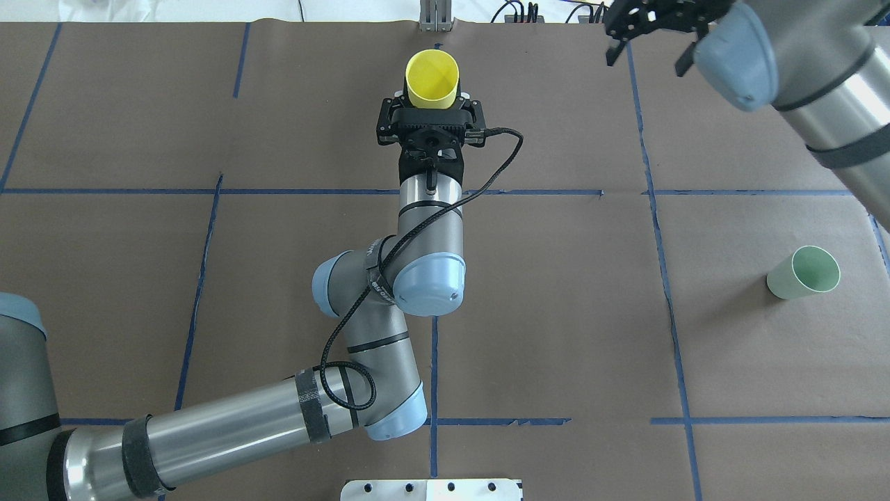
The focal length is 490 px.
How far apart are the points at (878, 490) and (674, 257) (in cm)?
44.5
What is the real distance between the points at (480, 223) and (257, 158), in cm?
43.9
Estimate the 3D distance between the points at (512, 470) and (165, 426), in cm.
47.9
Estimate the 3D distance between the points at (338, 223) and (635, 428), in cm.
59.6
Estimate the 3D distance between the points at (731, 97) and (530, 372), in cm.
51.2
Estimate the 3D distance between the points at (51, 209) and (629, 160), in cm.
106.9
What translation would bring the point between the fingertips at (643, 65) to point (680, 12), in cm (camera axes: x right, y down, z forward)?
0.1, -1.9, -9.1
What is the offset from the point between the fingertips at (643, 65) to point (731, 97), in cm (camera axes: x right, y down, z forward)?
-0.6, 10.0, -19.5
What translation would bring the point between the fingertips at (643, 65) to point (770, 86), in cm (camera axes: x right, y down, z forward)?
0.7, 10.1, -22.3
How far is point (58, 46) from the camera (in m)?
1.011
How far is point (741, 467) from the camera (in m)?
0.738
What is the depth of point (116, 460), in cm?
46.6
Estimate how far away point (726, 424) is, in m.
0.758
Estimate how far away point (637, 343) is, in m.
0.800
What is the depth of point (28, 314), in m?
0.489
